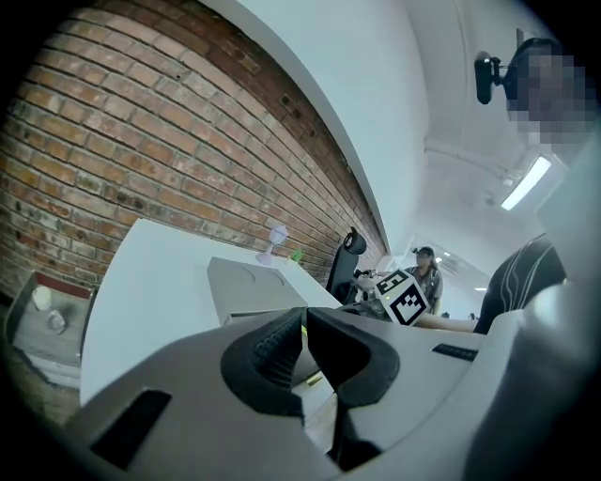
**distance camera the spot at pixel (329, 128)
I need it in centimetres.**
Measured from the camera, the spot at pixel (329, 128) is 53.0 cm away.

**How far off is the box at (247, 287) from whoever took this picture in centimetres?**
In camera coordinates, the box at (247, 287) has a depth of 30.8 cm.

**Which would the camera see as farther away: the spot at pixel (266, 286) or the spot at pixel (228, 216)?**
For the spot at pixel (266, 286) versus the spot at pixel (228, 216), the deeper object is the spot at pixel (228, 216).

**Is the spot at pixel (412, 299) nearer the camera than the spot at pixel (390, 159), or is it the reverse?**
Of the spot at pixel (412, 299) and the spot at pixel (390, 159), nearest the camera position is the spot at pixel (412, 299).

